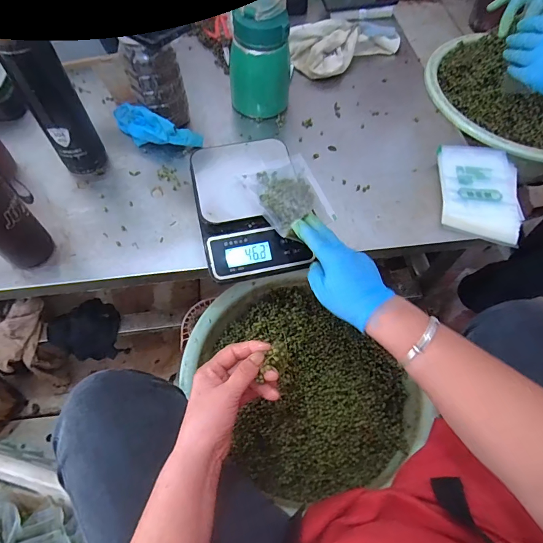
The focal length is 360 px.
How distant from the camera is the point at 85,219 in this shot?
549 millimetres

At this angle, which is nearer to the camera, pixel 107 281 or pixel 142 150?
pixel 107 281

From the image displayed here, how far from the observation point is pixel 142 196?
57.0 cm

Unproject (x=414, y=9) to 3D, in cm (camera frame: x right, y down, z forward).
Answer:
(63.4, -116.2, 161.0)

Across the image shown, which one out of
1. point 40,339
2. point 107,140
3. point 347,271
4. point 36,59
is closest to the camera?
point 347,271

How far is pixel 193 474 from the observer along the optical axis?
32.7 centimetres

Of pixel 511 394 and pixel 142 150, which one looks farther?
pixel 142 150

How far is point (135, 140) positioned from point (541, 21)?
644mm

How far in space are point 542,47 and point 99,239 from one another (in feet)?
2.280

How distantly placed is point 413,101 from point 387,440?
0.596 metres

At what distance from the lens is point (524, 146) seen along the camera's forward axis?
0.613 metres

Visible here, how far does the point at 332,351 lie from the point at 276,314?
11.0 centimetres

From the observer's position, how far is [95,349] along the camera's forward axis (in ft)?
2.309

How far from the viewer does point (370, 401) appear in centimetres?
54.1

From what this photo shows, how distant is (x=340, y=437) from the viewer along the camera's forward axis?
50.7cm

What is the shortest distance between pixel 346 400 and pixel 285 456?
0.387ft

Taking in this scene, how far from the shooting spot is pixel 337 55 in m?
0.707

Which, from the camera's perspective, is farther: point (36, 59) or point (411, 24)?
point (411, 24)

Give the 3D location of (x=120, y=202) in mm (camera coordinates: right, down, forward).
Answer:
(-235, -107, 564)

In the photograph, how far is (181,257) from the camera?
50.9 centimetres

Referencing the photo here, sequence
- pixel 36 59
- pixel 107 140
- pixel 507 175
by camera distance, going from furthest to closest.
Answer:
pixel 107 140 > pixel 507 175 > pixel 36 59

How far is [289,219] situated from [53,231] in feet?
1.164

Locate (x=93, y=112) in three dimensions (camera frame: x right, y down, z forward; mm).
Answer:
(-324, -291, 662)
